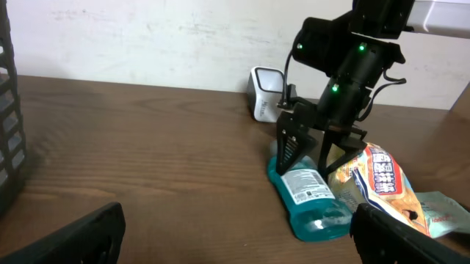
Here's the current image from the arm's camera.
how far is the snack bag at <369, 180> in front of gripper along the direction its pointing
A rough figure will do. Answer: Roughly 0.20m.
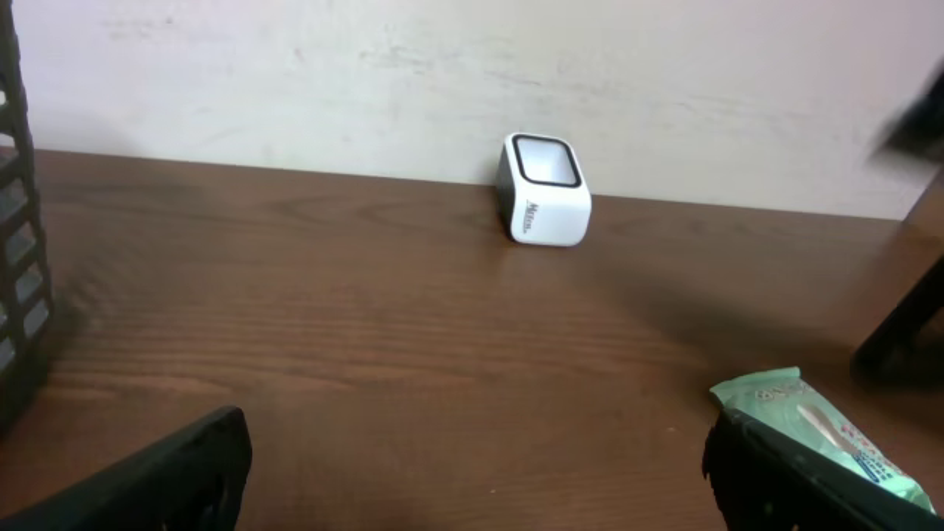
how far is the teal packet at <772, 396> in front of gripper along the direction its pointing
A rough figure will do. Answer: Roughly 0.20m.
